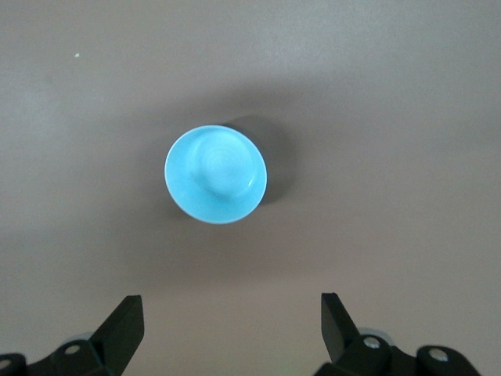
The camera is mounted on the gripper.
What distance is the blue bowl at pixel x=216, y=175 from the robot's fingertips? Tell me briefly. -> Looks like 248 millimeters.
